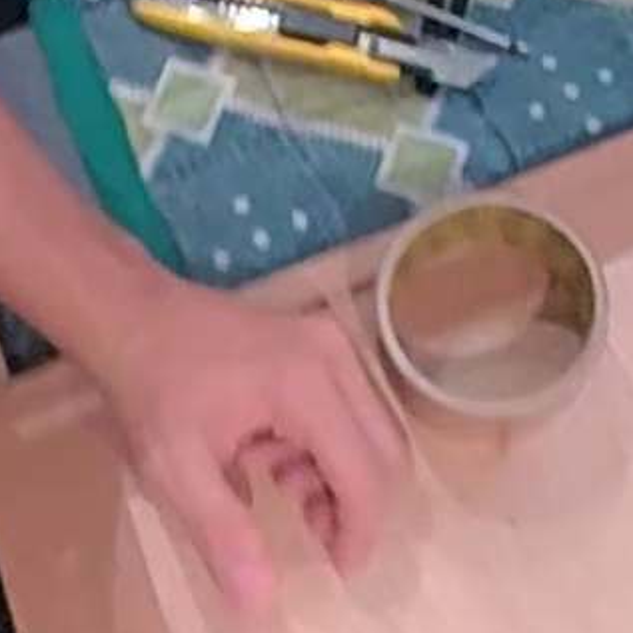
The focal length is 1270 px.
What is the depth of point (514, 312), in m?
0.46
